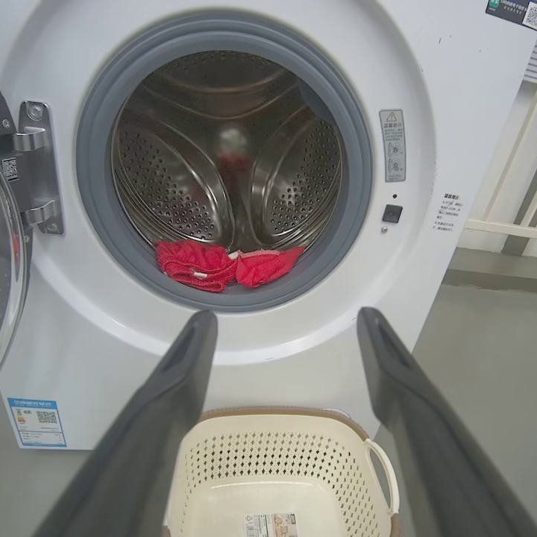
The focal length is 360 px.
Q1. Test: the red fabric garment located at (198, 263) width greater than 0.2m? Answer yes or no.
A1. no

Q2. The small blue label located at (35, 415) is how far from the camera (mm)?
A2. 514mm

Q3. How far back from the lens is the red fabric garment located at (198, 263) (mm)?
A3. 520mm

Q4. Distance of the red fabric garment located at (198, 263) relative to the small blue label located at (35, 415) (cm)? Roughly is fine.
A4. 33cm

